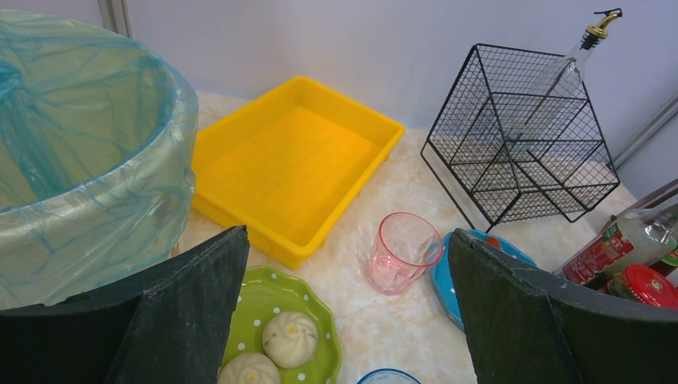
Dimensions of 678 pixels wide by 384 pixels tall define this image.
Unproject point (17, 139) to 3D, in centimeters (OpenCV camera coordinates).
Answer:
(-29.9, -4.8, 31.3)

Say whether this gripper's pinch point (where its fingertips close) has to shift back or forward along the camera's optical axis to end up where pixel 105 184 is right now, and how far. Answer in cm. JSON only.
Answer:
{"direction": "forward", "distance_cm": 3.9}

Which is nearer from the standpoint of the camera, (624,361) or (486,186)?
(624,361)

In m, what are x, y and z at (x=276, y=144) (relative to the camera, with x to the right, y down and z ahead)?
(-0.123, -0.087, 0.626)

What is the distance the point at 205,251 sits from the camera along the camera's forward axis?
0.112 meters

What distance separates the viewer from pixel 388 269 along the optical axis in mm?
420

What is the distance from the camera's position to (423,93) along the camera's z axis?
2.492 feet

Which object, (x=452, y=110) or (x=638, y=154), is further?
(x=638, y=154)

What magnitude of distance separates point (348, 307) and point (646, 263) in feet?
1.249

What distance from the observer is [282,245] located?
40.8cm

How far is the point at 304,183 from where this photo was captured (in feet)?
1.880

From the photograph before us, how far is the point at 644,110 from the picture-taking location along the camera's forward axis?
834 mm

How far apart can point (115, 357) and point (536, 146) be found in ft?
2.723

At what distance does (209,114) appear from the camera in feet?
2.123

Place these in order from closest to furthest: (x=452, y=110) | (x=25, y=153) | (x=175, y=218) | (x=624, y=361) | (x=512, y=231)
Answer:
(x=624, y=361) → (x=175, y=218) → (x=25, y=153) → (x=512, y=231) → (x=452, y=110)

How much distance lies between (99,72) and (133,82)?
0.098 feet

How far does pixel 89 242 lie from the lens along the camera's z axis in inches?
7.61

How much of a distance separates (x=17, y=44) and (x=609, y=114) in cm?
107.4

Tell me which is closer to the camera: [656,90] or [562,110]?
[562,110]

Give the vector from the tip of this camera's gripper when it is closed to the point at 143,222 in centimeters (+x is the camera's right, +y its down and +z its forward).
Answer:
(-13.7, 0.2, 8.5)

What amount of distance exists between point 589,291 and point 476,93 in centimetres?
74.1

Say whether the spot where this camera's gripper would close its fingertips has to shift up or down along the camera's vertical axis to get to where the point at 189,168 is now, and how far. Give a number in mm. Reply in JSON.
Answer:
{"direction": "up", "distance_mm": 38}

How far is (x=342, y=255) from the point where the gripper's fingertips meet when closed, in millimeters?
353

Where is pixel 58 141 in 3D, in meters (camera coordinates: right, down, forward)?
(-0.282, -0.050, 0.337)

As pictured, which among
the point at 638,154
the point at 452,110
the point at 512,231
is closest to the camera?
the point at 512,231

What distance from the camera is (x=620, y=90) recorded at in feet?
2.586

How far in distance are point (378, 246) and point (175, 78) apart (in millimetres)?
278
